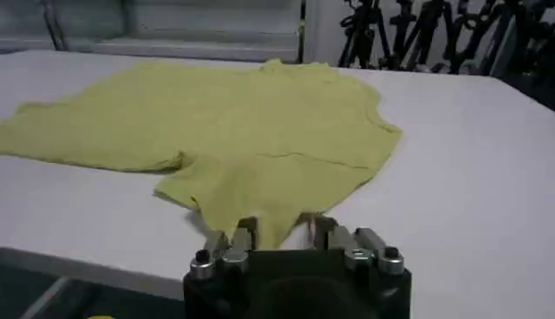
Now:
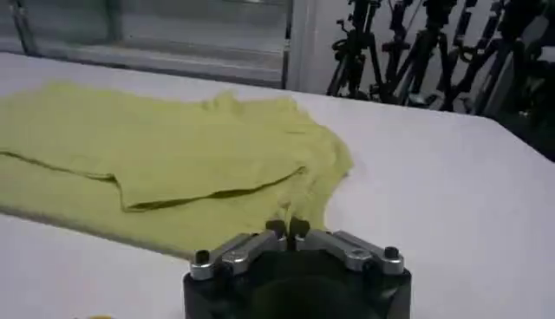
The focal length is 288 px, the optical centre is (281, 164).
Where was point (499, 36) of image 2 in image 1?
[502, 2]
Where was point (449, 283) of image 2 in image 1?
[470, 182]
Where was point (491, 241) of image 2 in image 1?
[498, 159]
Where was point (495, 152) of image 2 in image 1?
[500, 102]
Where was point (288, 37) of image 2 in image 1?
[303, 17]
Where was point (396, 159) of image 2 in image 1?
[419, 111]
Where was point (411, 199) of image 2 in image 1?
[435, 137]
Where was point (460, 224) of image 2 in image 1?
[474, 150]
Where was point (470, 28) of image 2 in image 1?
out of view
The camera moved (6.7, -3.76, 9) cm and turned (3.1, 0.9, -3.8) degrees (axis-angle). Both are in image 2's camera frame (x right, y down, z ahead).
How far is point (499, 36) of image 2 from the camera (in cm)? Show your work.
In image 1: (502, 2)
Lens distortion: small
Corrected for the turn = (502, 2) rotated by (-3.1, -0.9, 3.8) degrees = (498, 38)
Parallax in y = 38 - 36 = 2 px, too small to triangulate
Estimated depth ≈ 113.7 cm
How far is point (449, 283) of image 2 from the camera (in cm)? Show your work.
In image 1: (470, 182)
Lens distortion: small
Corrected for the turn = (470, 182) rotated by (-3.1, -0.9, 3.8) degrees = (463, 210)
Parallax in y = 210 - 283 = -73 px
Pixels from centre = 210 - 164 = 46 px
Depth = (focal length * move down - pixels from centre * move ahead) / parallax = (288 * (-3.76) - 46 * 9) / (-73) = (-1082.88 - 414) / (-73) = -1496.88 / (-73) = 20.5 cm
